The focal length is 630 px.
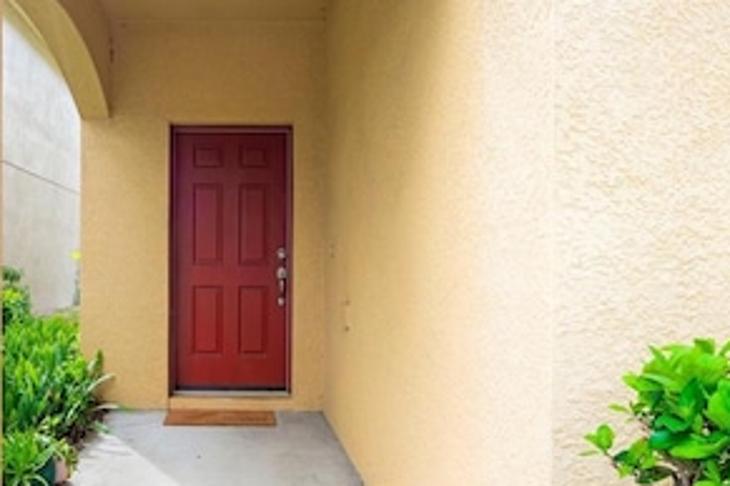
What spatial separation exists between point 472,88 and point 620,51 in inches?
19.4

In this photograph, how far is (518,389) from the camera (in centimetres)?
189

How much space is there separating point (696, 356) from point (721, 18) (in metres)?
0.89

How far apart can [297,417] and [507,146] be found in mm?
3625

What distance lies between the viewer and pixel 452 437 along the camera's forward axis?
2.33 meters

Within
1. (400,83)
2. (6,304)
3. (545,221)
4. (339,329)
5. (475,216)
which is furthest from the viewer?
(6,304)

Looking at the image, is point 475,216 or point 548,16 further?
point 475,216

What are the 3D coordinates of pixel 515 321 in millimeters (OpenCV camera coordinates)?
(393, 227, 1909)

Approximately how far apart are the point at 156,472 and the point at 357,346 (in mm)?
1456

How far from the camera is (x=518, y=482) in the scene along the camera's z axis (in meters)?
1.87

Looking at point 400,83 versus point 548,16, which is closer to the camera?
point 548,16

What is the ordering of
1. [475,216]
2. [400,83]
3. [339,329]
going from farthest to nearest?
1. [339,329]
2. [400,83]
3. [475,216]

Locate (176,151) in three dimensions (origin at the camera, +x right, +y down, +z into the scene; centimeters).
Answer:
(-166, -79, 533)

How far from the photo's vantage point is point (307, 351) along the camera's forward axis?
17.2 feet

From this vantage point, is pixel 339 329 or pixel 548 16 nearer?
pixel 548 16

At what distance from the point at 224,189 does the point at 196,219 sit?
14.0 inches

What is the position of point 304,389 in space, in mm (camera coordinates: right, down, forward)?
(-536, 1223, 5222)

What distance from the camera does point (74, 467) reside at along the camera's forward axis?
11.6 ft

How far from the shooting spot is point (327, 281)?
5142 millimetres

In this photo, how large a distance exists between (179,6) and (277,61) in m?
0.91

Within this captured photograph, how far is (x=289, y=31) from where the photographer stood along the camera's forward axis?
5.24m

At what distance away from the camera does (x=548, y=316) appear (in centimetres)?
177

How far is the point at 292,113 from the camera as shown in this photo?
5.26 meters
